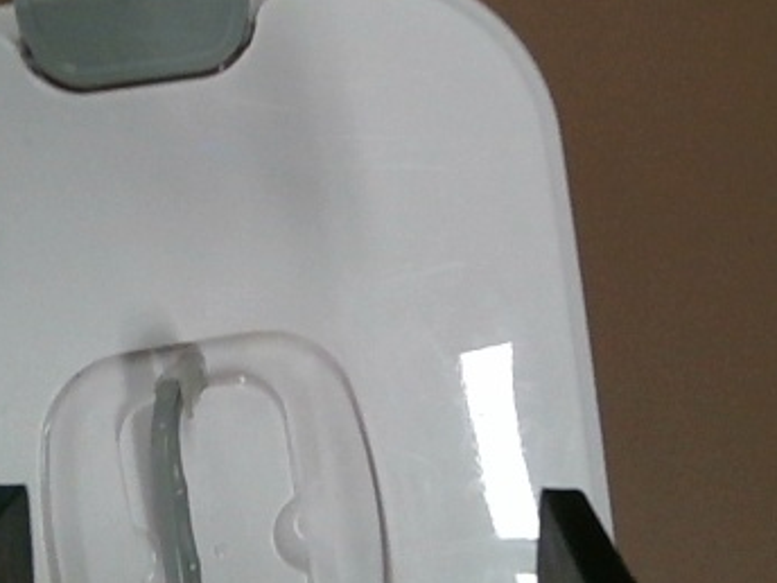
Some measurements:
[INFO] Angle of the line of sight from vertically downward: 13 deg
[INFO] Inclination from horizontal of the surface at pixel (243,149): 3 deg
